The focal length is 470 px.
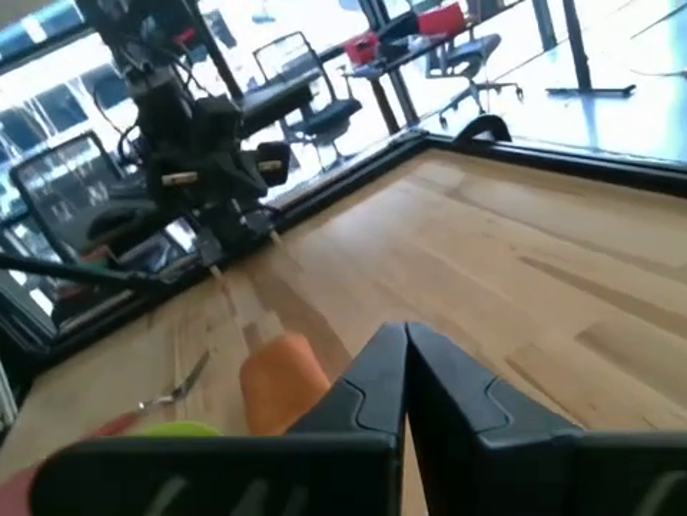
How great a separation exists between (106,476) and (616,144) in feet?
9.358

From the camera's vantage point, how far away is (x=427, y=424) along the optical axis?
81 mm

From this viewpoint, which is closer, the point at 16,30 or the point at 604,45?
the point at 16,30

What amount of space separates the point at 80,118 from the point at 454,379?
12.902ft

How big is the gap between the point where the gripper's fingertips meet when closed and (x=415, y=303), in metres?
0.349

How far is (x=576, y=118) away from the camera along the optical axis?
2917mm

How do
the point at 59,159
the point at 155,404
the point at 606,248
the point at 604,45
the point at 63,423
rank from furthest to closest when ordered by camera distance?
the point at 604,45
the point at 59,159
the point at 63,423
the point at 155,404
the point at 606,248

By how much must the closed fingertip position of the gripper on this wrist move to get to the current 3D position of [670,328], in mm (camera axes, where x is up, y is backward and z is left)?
(-29, -192, -204)

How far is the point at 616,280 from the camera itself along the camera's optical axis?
36.0cm

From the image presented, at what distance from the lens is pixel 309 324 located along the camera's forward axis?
50.5cm

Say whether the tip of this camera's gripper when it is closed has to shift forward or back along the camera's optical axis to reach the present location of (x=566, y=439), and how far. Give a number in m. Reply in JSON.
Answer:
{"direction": "back", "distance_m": 0.071}

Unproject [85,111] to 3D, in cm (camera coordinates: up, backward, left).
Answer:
(104.4, -337.3, 183.6)

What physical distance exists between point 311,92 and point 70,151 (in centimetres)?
209.3

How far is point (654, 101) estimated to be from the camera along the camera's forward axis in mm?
2628

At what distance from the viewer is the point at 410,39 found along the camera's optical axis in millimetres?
2612

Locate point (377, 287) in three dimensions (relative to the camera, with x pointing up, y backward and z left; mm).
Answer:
(-32, -511, -37)

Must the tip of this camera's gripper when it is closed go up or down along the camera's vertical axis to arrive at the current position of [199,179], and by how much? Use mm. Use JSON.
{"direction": "up", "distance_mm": 112}

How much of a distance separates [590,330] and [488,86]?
3.861 metres

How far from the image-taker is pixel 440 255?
1.665ft

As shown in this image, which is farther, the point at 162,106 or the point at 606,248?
the point at 162,106

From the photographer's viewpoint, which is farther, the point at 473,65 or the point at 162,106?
the point at 473,65

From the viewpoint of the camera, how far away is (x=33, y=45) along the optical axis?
319.4cm

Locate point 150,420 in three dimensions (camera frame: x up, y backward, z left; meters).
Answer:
(-0.167, -0.484, 0.197)

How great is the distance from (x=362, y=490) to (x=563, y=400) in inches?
11.91

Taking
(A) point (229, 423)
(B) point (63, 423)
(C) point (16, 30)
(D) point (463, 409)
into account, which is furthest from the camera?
(C) point (16, 30)

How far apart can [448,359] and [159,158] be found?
1.692ft

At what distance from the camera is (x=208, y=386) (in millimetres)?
492
